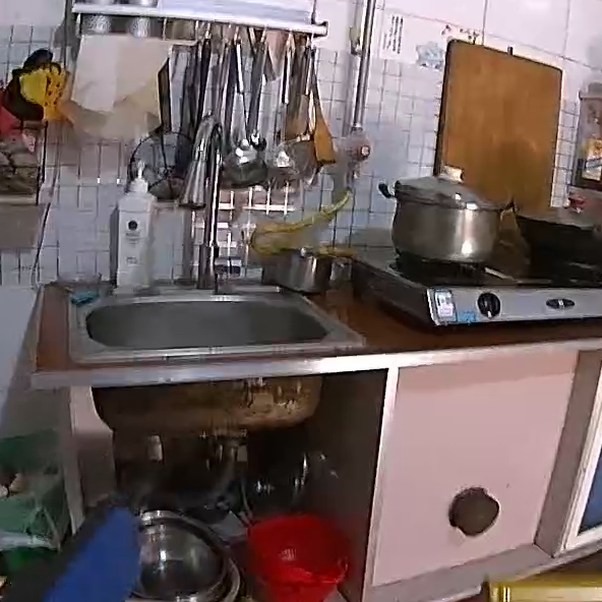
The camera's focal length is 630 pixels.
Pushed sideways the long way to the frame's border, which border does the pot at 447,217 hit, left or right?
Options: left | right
left
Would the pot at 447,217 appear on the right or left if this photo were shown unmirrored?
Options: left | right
right
